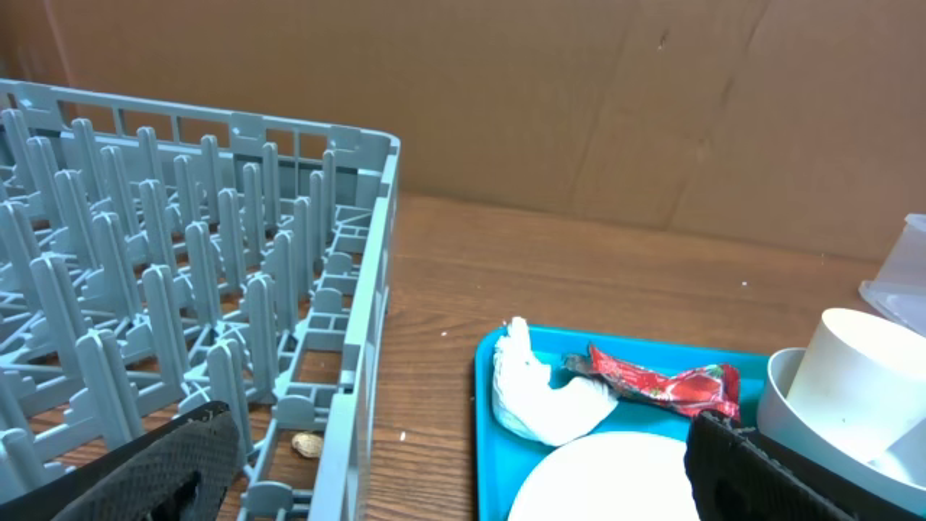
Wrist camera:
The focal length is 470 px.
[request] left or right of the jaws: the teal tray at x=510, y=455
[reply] Right, that's it.
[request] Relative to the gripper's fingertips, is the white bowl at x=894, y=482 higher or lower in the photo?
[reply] The white bowl at x=894, y=482 is lower in the photo.
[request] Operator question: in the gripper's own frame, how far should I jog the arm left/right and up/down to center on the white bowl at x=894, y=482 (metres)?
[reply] Move 0.23 metres right and 0.15 metres down.
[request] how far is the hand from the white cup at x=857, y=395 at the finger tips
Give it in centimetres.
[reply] Roughly 32 centimetres.
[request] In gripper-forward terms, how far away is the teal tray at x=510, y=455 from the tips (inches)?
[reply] Something like 5 inches.
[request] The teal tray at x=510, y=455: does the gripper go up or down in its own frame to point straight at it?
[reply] Shift down.
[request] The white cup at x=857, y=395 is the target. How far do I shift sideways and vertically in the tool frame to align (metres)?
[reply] Go 0.25 metres right and 0.13 metres down.
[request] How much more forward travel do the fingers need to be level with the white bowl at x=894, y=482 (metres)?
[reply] About 0.10 metres along the axis.
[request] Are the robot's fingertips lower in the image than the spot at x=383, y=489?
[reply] No.
